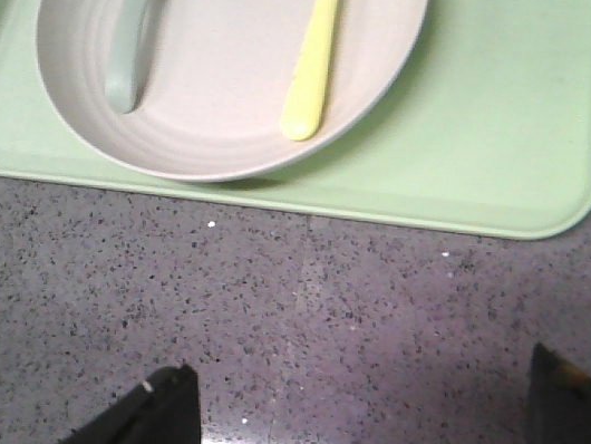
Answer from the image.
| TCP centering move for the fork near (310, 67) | left: 0.026 m, up: 0.060 m |
